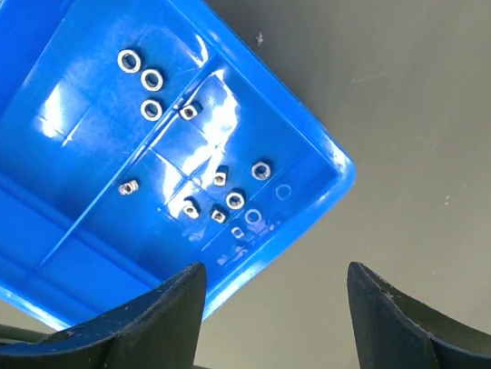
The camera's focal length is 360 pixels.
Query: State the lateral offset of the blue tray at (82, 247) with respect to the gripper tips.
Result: left 5.8 inches
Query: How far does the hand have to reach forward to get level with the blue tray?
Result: roughly 2.9 inches
